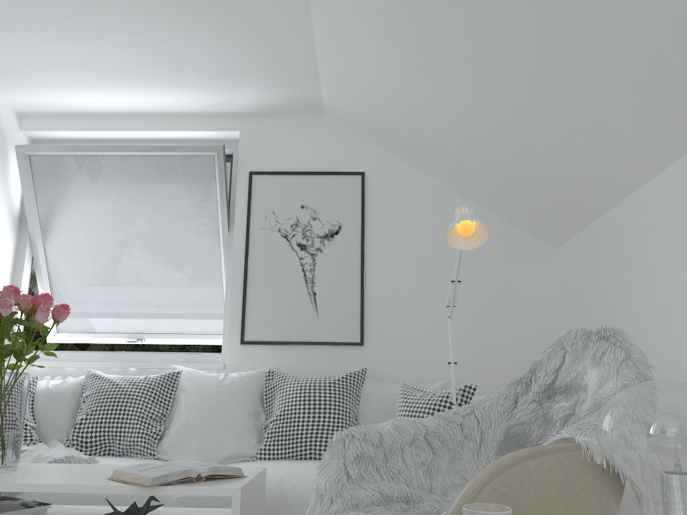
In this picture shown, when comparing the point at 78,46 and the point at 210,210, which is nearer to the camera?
the point at 78,46

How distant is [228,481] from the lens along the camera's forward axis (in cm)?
174

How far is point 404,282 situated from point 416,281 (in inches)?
3.0

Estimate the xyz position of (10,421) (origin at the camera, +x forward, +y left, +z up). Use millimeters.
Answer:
(1899, 1063, -523)

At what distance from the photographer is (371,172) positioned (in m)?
3.70

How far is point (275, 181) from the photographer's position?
3700 millimetres

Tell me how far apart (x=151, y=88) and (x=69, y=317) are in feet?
5.48

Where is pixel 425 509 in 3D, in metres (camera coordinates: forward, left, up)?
(1.48, -0.20, -0.63)

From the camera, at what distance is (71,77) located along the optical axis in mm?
3363

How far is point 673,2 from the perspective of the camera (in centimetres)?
161

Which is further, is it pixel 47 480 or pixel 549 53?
pixel 549 53

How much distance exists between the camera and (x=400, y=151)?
3.59 m

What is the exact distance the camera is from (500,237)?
359 cm

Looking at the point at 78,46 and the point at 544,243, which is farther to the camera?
the point at 544,243

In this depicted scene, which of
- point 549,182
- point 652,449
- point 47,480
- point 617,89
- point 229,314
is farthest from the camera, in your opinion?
point 229,314

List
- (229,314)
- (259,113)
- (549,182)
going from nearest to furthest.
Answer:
(549,182)
(229,314)
(259,113)

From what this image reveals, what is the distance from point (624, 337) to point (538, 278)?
6.40 feet

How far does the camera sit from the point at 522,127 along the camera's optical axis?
259 cm

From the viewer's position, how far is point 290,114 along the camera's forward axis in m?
3.77

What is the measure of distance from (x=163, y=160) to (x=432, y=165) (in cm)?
165

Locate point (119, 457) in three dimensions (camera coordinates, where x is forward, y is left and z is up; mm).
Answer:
(2738, 1033, -922)

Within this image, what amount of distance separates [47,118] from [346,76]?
2064mm

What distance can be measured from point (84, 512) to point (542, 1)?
7.27 ft
